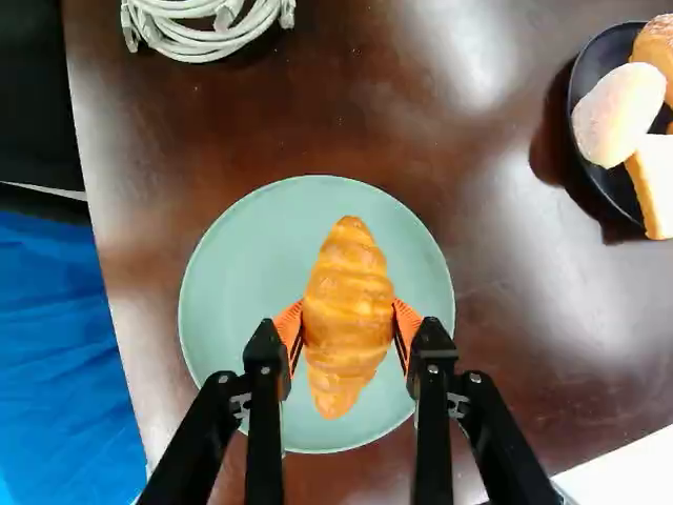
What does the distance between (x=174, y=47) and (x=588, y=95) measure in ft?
1.400

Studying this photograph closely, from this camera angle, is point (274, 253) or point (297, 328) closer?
point (297, 328)

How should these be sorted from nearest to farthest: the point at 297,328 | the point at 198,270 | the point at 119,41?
the point at 297,328, the point at 198,270, the point at 119,41

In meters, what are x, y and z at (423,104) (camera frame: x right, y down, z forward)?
(0.082, -0.171, 0.269)

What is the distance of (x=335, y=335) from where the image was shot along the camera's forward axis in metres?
0.154

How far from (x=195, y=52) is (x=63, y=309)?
0.758 m

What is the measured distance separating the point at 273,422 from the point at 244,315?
0.160 m

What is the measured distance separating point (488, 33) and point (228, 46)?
28.4 centimetres

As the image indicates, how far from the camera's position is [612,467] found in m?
0.254

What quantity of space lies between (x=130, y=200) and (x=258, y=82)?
18.1cm

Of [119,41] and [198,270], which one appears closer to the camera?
[198,270]

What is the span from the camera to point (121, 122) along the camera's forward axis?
0.847 ft

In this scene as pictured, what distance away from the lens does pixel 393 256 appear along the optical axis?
0.820ft

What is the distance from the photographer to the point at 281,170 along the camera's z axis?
0.261 meters

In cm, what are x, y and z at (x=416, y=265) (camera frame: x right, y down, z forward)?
(6.8, 0.2, 24.6)

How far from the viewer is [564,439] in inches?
9.95

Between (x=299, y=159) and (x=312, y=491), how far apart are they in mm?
333

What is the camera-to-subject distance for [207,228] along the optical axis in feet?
0.836

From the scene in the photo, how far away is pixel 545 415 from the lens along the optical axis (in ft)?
0.832

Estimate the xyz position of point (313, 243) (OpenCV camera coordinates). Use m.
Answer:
(-0.033, -0.020, 0.249)

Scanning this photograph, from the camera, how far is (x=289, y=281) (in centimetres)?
24.7

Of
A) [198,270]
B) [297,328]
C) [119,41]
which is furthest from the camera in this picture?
[119,41]

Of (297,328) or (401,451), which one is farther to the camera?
(401,451)
